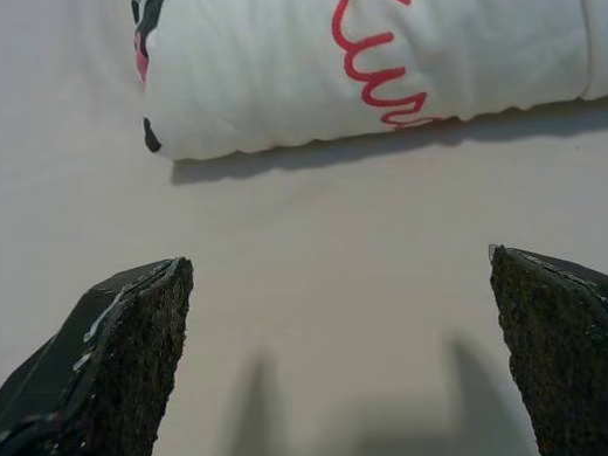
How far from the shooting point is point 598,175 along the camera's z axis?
0.186 metres

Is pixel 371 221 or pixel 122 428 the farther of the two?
pixel 371 221

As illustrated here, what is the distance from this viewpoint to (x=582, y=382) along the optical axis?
0.073 meters

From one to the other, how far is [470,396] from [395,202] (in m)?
0.083

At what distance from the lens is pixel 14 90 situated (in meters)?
0.358

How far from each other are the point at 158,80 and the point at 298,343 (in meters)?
0.132

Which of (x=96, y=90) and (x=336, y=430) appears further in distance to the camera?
(x=96, y=90)

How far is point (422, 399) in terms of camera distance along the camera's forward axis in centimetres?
16.6

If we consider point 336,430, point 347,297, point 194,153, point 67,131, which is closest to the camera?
point 336,430

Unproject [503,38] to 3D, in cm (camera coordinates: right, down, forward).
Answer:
(7.2, -6.9, 17.0)

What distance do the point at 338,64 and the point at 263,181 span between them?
2.78 inches

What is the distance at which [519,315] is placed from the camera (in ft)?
0.309

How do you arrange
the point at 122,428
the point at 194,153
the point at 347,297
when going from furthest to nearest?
the point at 194,153 > the point at 347,297 > the point at 122,428

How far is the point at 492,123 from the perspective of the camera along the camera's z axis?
210 mm

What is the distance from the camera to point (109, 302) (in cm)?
7.5

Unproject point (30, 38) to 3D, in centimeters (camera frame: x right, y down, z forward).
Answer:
(-23.8, -16.6, 40.3)

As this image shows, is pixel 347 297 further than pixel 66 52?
No

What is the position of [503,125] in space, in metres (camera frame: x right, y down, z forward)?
(0.087, -0.045, 0.208)

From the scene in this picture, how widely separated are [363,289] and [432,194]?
51 mm

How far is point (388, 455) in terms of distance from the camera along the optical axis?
161 mm

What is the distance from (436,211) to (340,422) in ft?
0.302

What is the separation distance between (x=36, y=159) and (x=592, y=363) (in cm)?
32.0

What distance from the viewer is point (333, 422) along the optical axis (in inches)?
6.72
